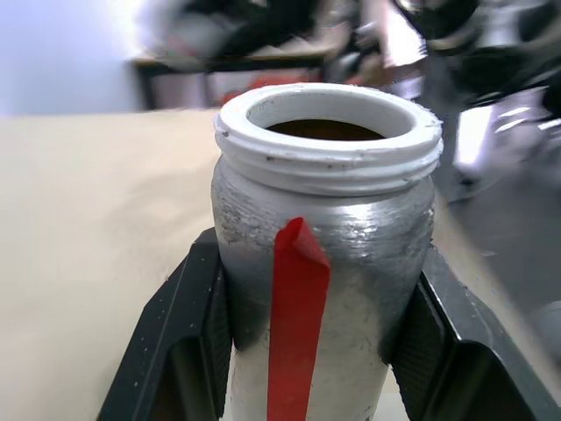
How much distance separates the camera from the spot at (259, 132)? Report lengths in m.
0.058 m

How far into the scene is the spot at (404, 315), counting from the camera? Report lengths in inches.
2.7 in

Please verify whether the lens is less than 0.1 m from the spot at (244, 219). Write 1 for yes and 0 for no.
1

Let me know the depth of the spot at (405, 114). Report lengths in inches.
2.6 in

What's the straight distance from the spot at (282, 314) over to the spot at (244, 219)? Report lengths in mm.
18 mm

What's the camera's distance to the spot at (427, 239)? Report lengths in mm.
64 mm

